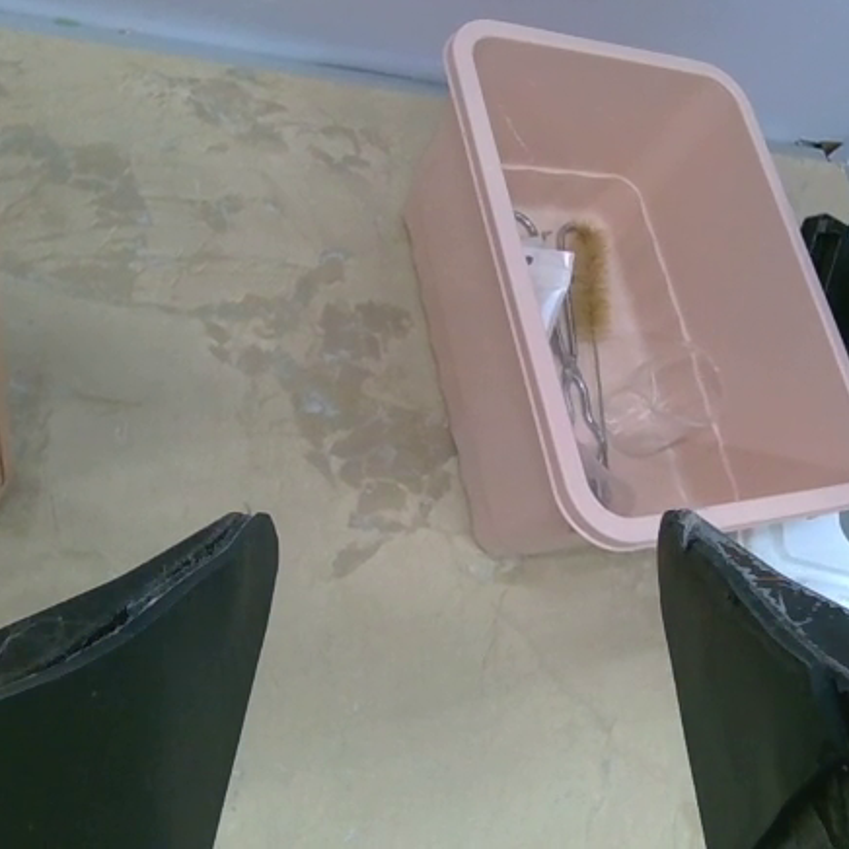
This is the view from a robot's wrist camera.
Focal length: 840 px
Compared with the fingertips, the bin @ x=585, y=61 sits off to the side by 0.054 m right.
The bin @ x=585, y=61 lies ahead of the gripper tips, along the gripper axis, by 0.395 m.
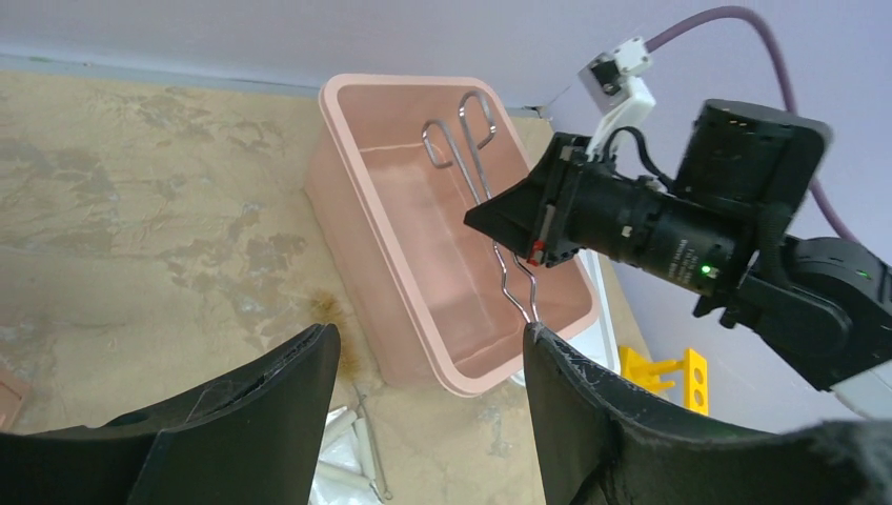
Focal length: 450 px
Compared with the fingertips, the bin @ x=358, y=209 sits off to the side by 0.071 m left.
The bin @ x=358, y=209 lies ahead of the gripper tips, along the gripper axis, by 0.201 m.
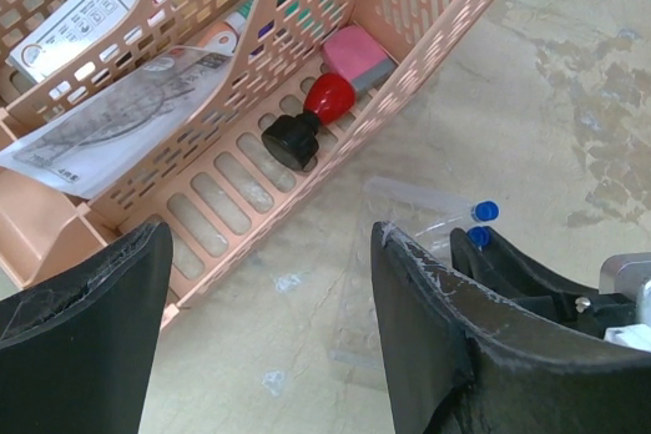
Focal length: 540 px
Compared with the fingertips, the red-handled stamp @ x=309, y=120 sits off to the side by 0.017 m right.
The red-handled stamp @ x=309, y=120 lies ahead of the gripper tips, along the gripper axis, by 0.207 m.
